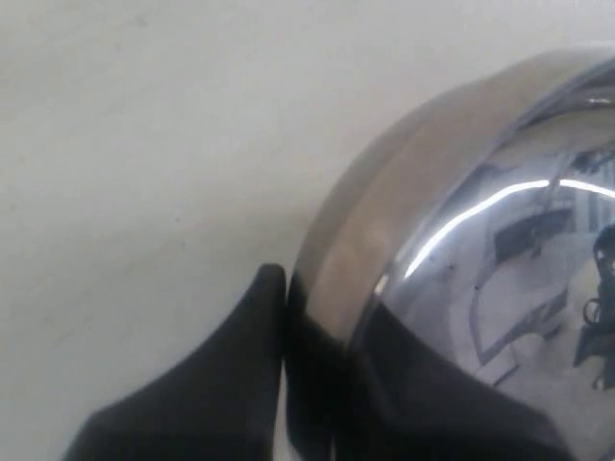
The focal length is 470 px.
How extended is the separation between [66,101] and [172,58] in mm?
31

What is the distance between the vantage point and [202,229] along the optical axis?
0.482 ft

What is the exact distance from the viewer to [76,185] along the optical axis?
0.433 ft

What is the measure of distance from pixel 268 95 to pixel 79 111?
0.054 meters

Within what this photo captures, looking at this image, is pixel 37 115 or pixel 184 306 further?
pixel 184 306

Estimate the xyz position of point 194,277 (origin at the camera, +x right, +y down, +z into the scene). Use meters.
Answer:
(-0.035, 0.021, 0.149)

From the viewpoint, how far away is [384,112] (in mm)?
164

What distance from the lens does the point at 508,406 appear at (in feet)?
0.216

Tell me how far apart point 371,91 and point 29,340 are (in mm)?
129

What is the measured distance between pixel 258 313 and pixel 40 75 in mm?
86

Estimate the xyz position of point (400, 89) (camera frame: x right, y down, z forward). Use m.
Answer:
(0.033, -0.041, 0.165)

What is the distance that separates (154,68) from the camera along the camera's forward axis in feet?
0.442

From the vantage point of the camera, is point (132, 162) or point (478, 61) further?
point (478, 61)

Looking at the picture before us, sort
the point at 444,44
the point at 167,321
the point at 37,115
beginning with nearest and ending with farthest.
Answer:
the point at 37,115 → the point at 167,321 → the point at 444,44

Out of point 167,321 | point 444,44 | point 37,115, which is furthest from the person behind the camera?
point 444,44

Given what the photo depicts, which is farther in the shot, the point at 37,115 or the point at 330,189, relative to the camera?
the point at 330,189

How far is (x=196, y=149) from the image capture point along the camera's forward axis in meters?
0.143

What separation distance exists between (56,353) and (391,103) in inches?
5.15

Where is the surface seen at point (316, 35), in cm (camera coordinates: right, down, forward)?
(0.3, -5.5, 15.0)

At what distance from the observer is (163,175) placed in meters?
0.140

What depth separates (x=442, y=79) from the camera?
170mm

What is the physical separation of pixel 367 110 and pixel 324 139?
0.019 metres

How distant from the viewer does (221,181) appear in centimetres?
14.7
